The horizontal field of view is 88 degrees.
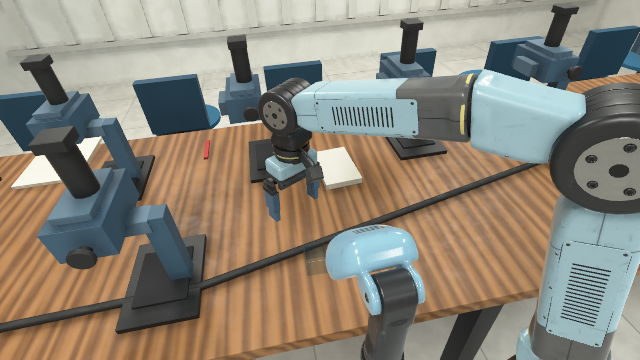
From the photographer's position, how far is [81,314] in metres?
0.870

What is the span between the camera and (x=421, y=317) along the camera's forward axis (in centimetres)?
85.7

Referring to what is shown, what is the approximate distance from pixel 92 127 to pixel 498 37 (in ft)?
18.664

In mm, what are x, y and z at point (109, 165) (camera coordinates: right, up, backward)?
(-857, 59, -1364)

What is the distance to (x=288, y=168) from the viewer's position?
620mm

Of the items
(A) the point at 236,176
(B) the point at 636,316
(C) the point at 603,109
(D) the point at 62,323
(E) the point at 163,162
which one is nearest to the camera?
(C) the point at 603,109

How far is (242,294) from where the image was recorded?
909mm

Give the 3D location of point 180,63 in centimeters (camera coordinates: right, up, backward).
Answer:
(-186.7, 155.9, -448.2)

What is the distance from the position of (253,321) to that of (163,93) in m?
1.524

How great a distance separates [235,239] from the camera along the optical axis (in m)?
1.064

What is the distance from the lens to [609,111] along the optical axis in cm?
32.3

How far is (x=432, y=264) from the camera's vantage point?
960 mm

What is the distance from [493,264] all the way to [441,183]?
0.366 meters

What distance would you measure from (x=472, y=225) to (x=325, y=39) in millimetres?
4176

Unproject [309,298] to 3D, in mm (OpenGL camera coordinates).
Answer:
(-28, -316, -892)

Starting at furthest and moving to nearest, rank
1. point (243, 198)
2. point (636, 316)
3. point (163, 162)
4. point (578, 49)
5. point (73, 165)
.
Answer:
point (578, 49), point (636, 316), point (163, 162), point (243, 198), point (73, 165)

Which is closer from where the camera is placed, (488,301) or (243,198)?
(488,301)

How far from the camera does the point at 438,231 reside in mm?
1055

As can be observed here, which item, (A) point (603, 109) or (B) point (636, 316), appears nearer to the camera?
(A) point (603, 109)

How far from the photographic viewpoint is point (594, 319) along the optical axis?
43.5 cm

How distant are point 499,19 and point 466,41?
1.750ft

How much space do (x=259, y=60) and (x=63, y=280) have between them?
417.5 cm

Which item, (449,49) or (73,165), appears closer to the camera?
(73,165)
